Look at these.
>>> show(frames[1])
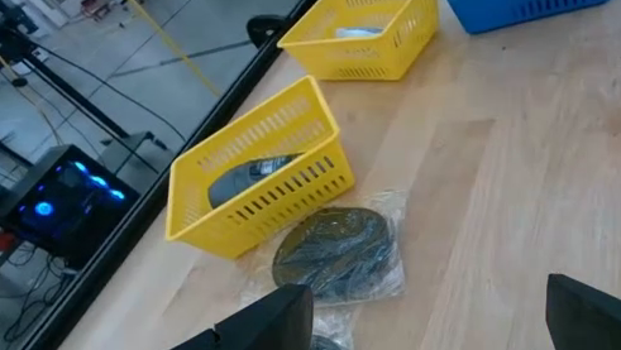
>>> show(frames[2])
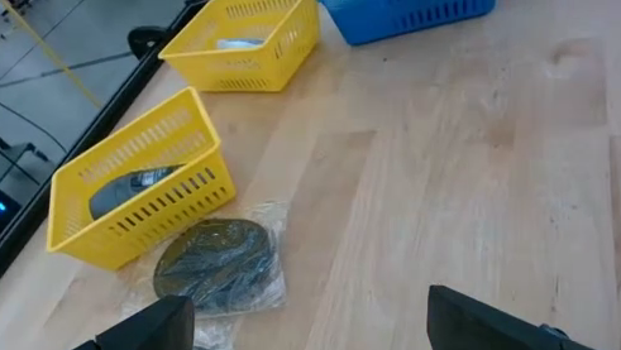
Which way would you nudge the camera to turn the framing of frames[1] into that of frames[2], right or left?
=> right
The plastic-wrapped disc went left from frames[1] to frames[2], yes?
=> yes
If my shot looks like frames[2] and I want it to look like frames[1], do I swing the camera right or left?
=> left
